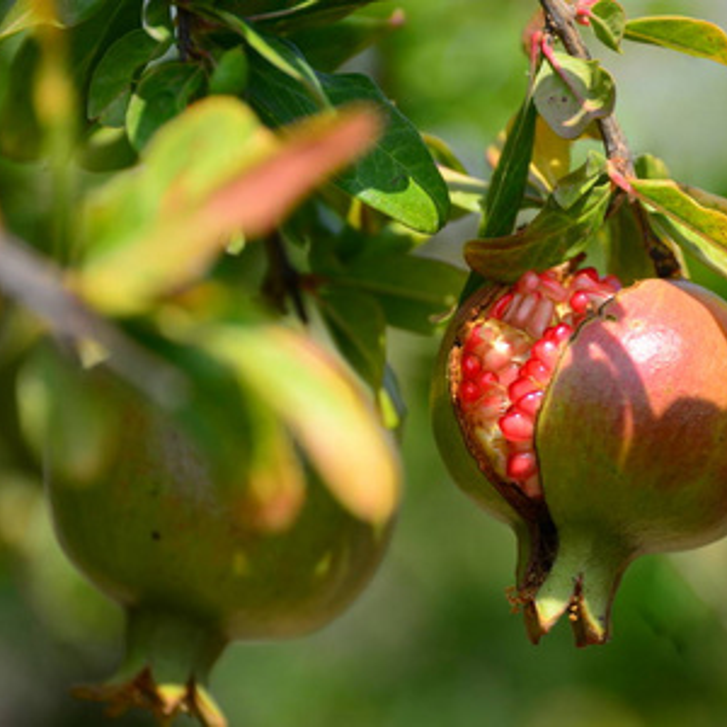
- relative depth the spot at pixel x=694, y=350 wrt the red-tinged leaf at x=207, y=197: 4.8 in
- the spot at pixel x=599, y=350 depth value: 17.8 in
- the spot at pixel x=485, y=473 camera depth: 18.5 in
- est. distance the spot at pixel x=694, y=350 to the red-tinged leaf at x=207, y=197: 6.0 in
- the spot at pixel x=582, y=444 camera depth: 17.6 in
